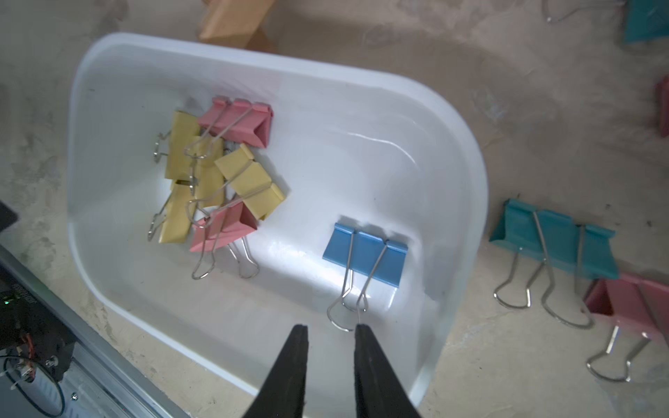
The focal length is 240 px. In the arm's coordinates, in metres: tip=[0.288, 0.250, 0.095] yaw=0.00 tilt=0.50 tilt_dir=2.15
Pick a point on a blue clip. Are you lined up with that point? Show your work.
Blue clip: pixel (366, 253)
Spot straight below the gripper: (363, 275)
Gap right in the picture ≈ 0.003 m
Gap up in the picture ≈ 0.018 m
Picture right, in the arm's axes = (cos(yaw), sin(yaw)) = (cos(0.00), sin(0.00)) = (1.000, 0.000)
Picture up, in the arm's axes = (-sin(yaw), cos(yaw)) = (0.000, 1.000)
Move = gap right * picture right + gap up * picture up = 0.003 * (1.000, 0.000) + 0.018 * (0.000, 1.000) = (0.003, 0.018) m
New position = tip + move = (0.288, 0.250) + (0.003, 0.018) = (0.291, 0.268) m
Length of the move = sqrt(0.003^2 + 0.018^2) = 0.018 m
Lined up (within 0.02 m)? 0.018 < 0.02, so yes
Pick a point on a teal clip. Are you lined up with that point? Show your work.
Teal clip: pixel (553, 238)
Spot straight below the gripper: (363, 275)
Gap right in the picture ≈ 0.104 m
Gap up in the picture ≈ 0.034 m
Picture right, in the arm's axes = (cos(yaw), sin(yaw)) = (cos(0.00), sin(0.00)) = (1.000, 0.000)
Picture up, in the arm's axes = (-sin(yaw), cos(yaw)) = (0.000, 1.000)
Move = gap right * picture right + gap up * picture up = 0.104 * (1.000, 0.000) + 0.034 * (0.000, 1.000) = (0.104, 0.034) m
New position = tip + move = (0.288, 0.250) + (0.104, 0.034) = (0.392, 0.284) m
Length of the move = sqrt(0.104^2 + 0.034^2) = 0.109 m
Lined up (within 0.02 m)? 0.109 >= 0.02, so no
